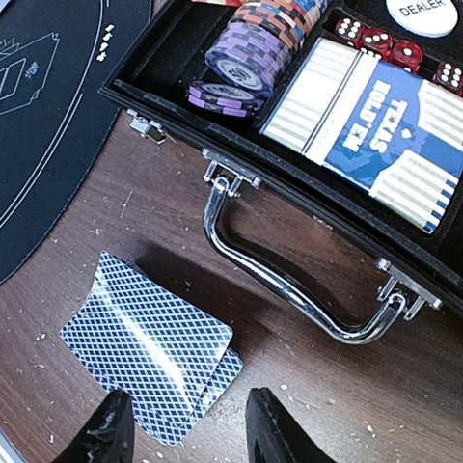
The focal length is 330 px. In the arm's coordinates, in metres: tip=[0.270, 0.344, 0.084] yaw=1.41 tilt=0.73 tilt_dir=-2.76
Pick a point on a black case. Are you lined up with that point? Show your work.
Black case: pixel (442, 265)
Spot straight below the gripper: (245, 363)
Error right in the image: about 0.087 m
Error up in the image: about 0.038 m
Image right, in the arm's axes = (cos(yaw), sin(yaw)) = (cos(1.41), sin(1.41)) = (0.160, 0.987)
Image up, in the arm's axes = (-sin(yaw), cos(yaw)) = (-0.987, 0.160)
Move = error right * image right + error up * image up = 0.087 * (0.160, 0.987) + 0.038 * (-0.987, 0.160) = (-0.024, 0.092) m
New position = tip + move = (0.270, 0.344) + (-0.024, 0.092) = (0.246, 0.436) m
Length of the move = sqrt((-0.024)^2 + 0.092^2) = 0.095 m
Lined up (within 0.02 m)? 0.095 >= 0.02, so no
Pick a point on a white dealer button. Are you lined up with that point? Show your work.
White dealer button: pixel (428, 18)
Spot straight below the gripper: (245, 363)
Error right in the image: about 0.132 m
Error up in the image: about 0.178 m
Image right, in the arm's axes = (cos(yaw), sin(yaw)) = (cos(1.41), sin(1.41)) = (0.160, 0.987)
Image up, in the arm's axes = (-sin(yaw), cos(yaw)) = (-0.987, 0.160)
Move = error right * image right + error up * image up = 0.132 * (0.160, 0.987) + 0.178 * (-0.987, 0.160) = (-0.155, 0.159) m
New position = tip + move = (0.270, 0.344) + (-0.155, 0.159) = (0.115, 0.503) m
Length of the move = sqrt((-0.155)^2 + 0.159^2) = 0.222 m
Lined up (within 0.02 m)? 0.222 >= 0.02, so no
